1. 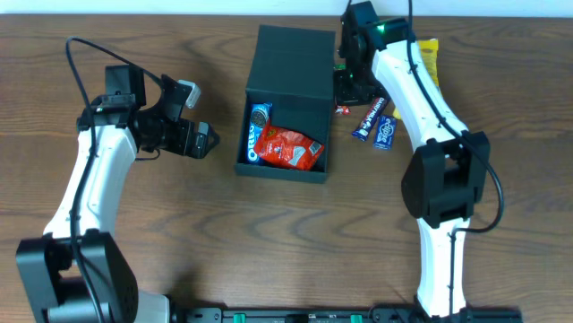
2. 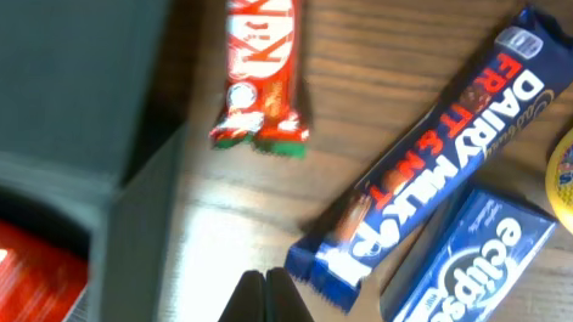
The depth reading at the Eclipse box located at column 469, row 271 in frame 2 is 0.17 m.
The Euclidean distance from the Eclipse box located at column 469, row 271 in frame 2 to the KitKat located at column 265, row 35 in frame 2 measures 0.13 m.
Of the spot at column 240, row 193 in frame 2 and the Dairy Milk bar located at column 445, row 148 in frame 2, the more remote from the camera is the spot at column 240, row 193 in frame 2.
